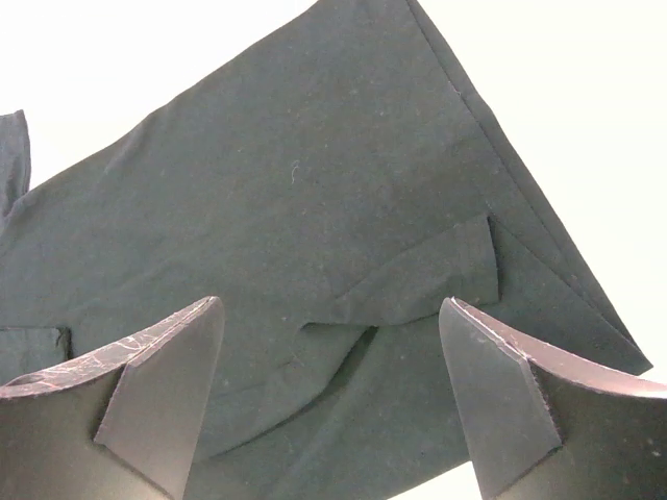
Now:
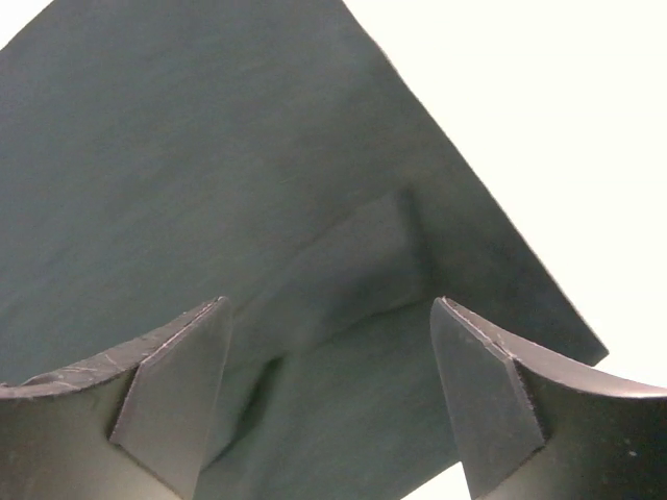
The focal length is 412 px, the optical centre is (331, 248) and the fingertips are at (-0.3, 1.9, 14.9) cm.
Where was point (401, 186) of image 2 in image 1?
[489, 215]
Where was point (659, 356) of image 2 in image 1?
out of view
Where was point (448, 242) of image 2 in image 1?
[521, 262]
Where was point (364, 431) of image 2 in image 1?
[430, 404]
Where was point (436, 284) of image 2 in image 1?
[504, 294]
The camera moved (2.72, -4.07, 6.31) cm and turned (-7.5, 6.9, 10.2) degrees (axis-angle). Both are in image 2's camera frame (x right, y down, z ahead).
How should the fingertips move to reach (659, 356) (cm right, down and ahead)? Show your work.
Match in image 1: out of view, so can't triangulate
Depth by eye ≈ 18.0 cm
Right of the camera ≈ 14.6 cm
Down from the camera ≈ 4.8 cm
Offset = (right, down, depth) - fingertips = (14.6, 4.8, 18.0) - (-0.3, 1.9, 14.9) = (14.9, 2.9, 3.1) cm
Between the fingers? no
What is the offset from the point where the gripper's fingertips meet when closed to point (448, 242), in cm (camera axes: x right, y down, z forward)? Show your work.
Match in image 1: (521, 262)
Lens distortion: small
With the camera's turn undone = (521, 262) rotated by (7.5, -6.9, -10.2) degrees = (460, 180)
Disparity in y = 180 - 242 = -62 px
Pixels from centre = 180 - 248 = -68 px
Depth = (focal length * move down - pixels from centre * move ahead) / disparity = (412 * (-4.07) - (-68) * 6.31) / (-62) = (-1676.84 - (-429.08)) / (-62) = -1247.76 / (-62) = 20.1 cm
Right of the camera = (x - centre x) * depth / focal length = (448 - 331) * 20.1 / 412 = 5.7 cm
Down from the camera = (y - centre y) * depth / focal length = (242 - 248) * 20.1 / 412 = -0.3 cm
Offset = (right, down, depth) - fingertips = (5.7, -0.3, 20.1) - (-0.3, 1.9, 14.9) = (6.0, -2.2, 5.2) cm
Between the fingers? no
